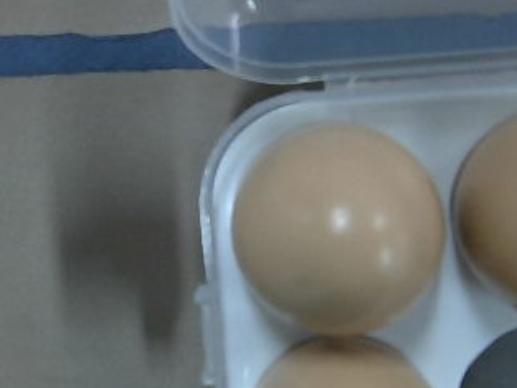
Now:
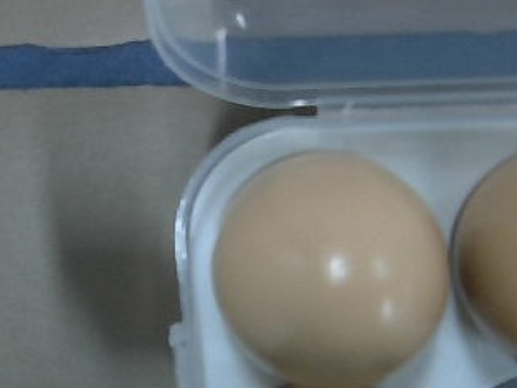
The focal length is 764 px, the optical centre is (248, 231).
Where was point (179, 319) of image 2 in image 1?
[204, 280]
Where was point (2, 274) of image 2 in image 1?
[48, 243]
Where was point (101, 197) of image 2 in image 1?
[137, 171]
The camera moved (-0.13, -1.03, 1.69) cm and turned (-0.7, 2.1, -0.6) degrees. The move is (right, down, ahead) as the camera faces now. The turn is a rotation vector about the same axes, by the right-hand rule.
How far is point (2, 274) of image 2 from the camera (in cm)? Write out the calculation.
In image 1: (48, 243)
Lens distortion: small
Without the rotation = (48, 243) rotated by (0.7, -2.1, 0.6) degrees = (18, 231)
Shift in y = 231 - 274 = -43 px
Pixels from centre = 231 - 231 = 0 px
Depth = (focal length * move down - pixels from centre * move ahead) / shift = (764 * (-1.03) - 0 * 1.69) / (-43) = (-786.92 - 0) / (-43) = -786.92 / (-43) = 18.3 cm
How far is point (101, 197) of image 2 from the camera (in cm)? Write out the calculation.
In image 1: (137, 171)
Lens distortion: small
Without the rotation = (137, 171) rotated by (0.7, -2.1, 0.6) degrees = (109, 160)
Shift in y = 160 - 197 = -37 px
Pixels from centre = 160 - 231 = -71 px
Depth = (focal length * move down - pixels from centre * move ahead) / shift = (764 * (-1.03) - (-71) * 1.69) / (-37) = (-786.92 - (-119.99)) / (-37) = -666.93 / (-37) = 18.0 cm
